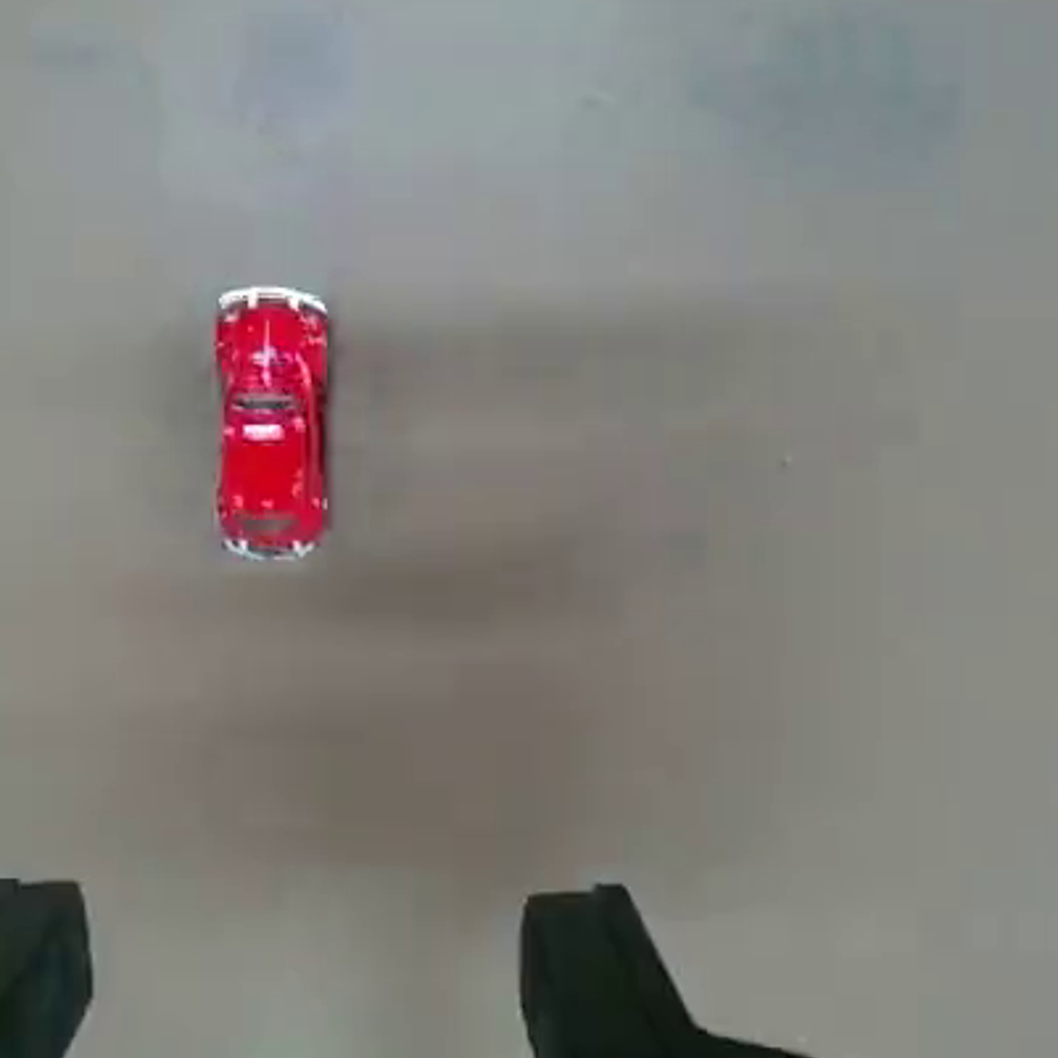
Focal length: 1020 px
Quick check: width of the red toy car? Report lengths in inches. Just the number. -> 1.7
